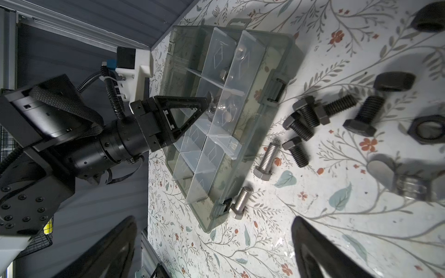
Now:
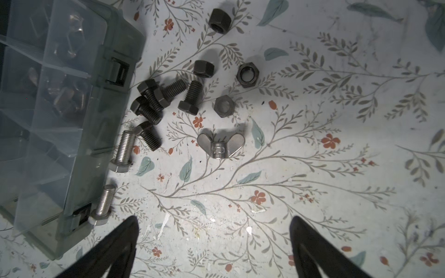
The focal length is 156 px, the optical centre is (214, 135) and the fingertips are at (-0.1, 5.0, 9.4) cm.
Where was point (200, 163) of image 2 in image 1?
[366, 194]
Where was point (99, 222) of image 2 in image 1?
[237, 216]
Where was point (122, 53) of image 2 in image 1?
[285, 73]
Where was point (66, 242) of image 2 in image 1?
[213, 222]
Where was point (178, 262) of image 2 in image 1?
out of view
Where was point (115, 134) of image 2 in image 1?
[258, 144]
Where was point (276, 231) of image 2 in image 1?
out of view
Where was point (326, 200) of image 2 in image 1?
out of view
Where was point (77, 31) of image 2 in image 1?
[240, 59]
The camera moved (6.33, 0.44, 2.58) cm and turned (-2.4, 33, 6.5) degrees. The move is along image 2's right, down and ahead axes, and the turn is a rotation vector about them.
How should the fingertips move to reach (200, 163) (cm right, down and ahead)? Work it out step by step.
In image 1: (366, 194)
Lens distortion: small
Without the rotation = (366, 194) rotated by (2.4, -33, -6.5) degrees = (248, 163)
Shift in x = 248 - 200 = 48 px
Pixels from centre = 248 - 214 = 34 px
Depth = (focal length * move right - pixels from centre * move ahead) / shift = (156 * 6.33 - 34 * 2.58) / 48 = (987.48 - 87.72) / 48 = 899.76 / 48 = 18.7 cm
Right of the camera ~ -1.7 cm
Down from the camera ~ 3.1 cm
Offset = (right, down, depth) - fingertips = (-1.7, 3.1, 18.7) - (-0.1, 5.0, 9.4) = (-1.6, -1.9, 9.3) cm
Would the fingertips close on that exact spot? no
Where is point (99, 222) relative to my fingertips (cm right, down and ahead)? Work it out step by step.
In image 1: (237, 216)
Lens distortion: small
Without the rotation = (237, 216) rotated by (2.4, -33, -6.5) degrees = (153, 215)
Shift in x = 153 - 99 = 54 px
Pixels from centre = 153 - 214 = -61 px
Depth = (focal length * move right - pixels from centre * move ahead) / shift = (156 * 6.33 - (-61) * 2.58) / 54 = (987.48 - (-157.38)) / 54 = 1144.86 / 54 = 21.2 cm
Right of the camera ~ -15.7 cm
Down from the camera ~ 11.1 cm
Offset = (right, down, depth) - fingertips = (-15.7, 11.1, 21.2) - (-0.1, 5.0, 9.4) = (-15.6, 6.1, 11.8) cm
Would the fingertips close on that exact spot? no
